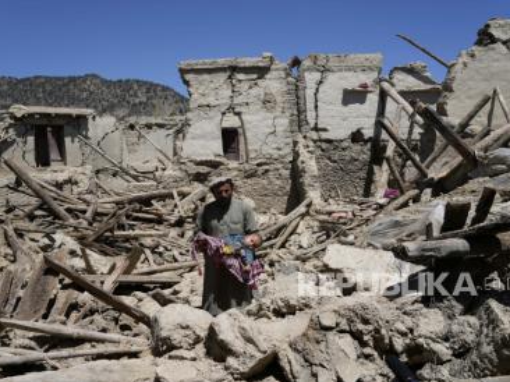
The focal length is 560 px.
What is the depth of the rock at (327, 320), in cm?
327.9
